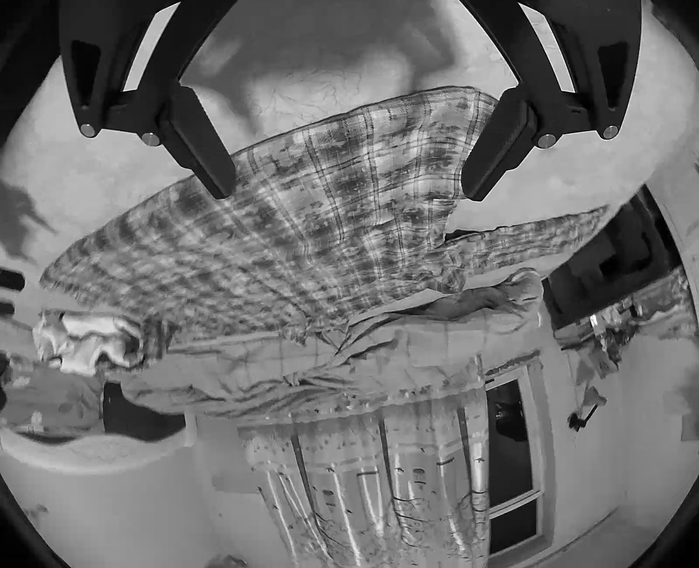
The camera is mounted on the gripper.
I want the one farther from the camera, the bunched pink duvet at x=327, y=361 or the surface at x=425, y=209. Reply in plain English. Farther: the bunched pink duvet at x=327, y=361
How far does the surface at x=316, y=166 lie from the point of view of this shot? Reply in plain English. Somewhere near 19.3 centimeters.
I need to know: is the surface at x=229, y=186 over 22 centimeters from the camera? No.
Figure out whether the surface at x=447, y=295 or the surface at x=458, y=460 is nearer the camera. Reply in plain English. The surface at x=447, y=295, it seems.
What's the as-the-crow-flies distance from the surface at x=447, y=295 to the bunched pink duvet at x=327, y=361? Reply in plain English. Somewhere around 42.1 centimeters.
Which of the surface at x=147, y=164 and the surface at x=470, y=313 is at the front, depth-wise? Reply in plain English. It looks like the surface at x=147, y=164 is nearer.
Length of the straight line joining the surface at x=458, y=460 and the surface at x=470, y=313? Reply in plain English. I get 88.2 centimeters.
